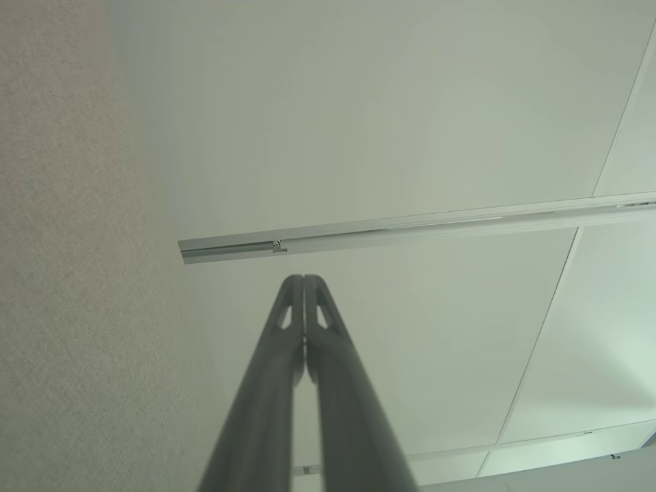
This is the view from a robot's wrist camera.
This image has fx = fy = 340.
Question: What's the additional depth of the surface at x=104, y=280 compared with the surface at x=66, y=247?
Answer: 0.037 m

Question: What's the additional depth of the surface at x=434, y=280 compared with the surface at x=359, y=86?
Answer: 0.187 m

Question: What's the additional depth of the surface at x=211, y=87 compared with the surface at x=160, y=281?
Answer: 0.163 m

